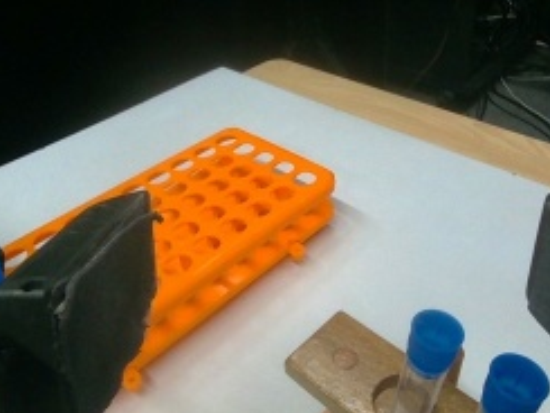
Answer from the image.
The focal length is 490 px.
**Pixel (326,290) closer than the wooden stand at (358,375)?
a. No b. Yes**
a

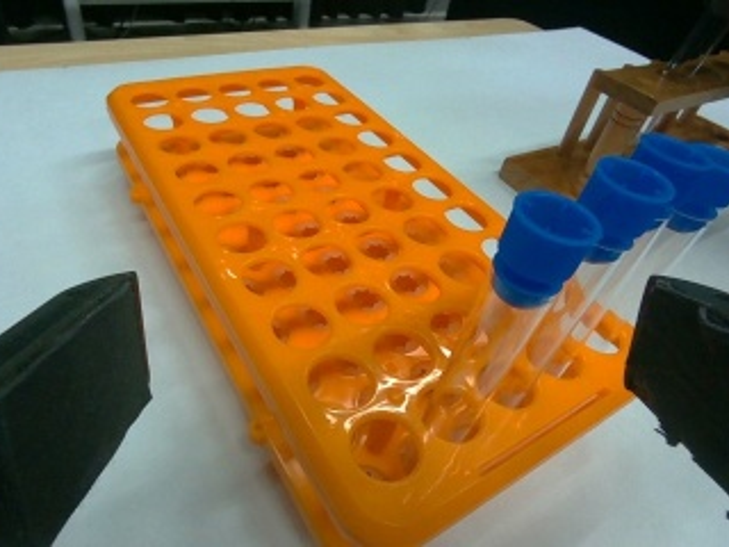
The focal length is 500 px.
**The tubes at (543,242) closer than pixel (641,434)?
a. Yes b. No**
a

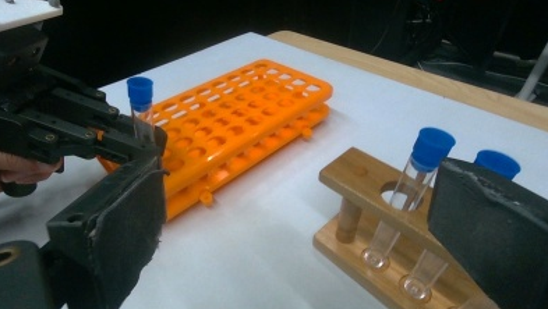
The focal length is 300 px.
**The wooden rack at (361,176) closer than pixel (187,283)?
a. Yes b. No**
a

